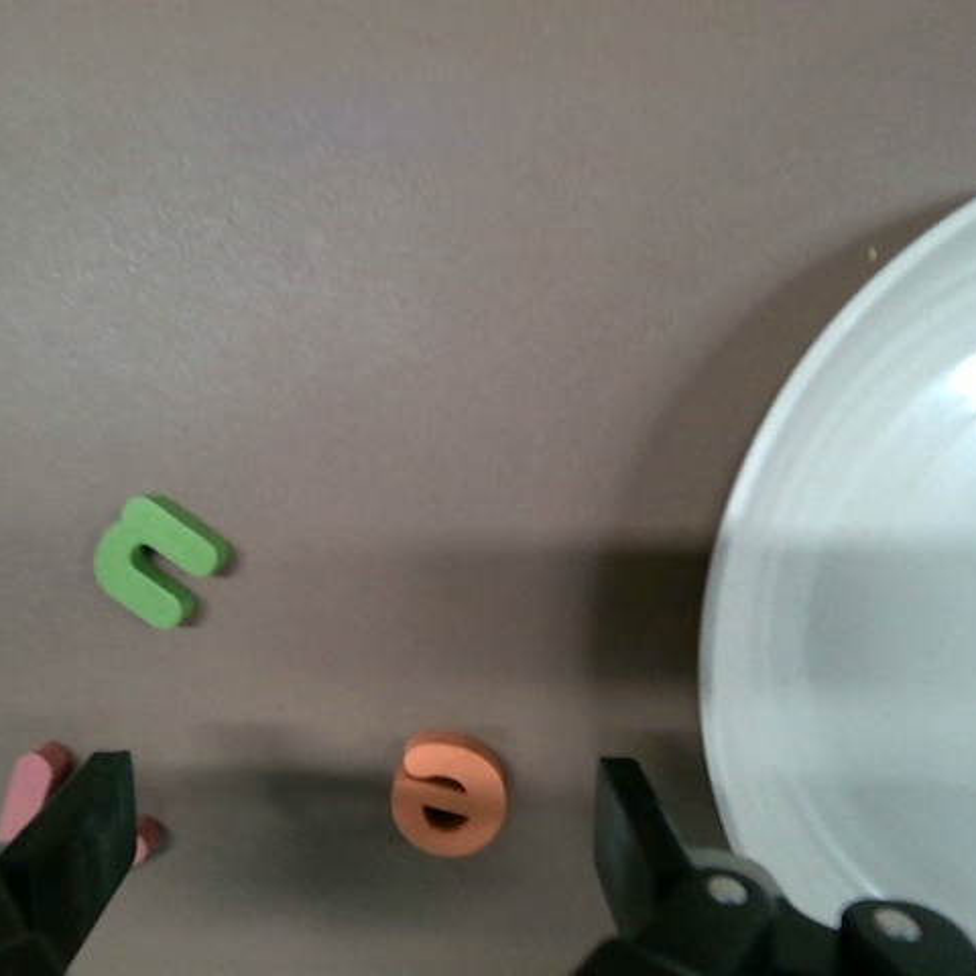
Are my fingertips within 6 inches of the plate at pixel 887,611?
Yes
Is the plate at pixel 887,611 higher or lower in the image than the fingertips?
Higher
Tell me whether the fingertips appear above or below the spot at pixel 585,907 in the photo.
Above
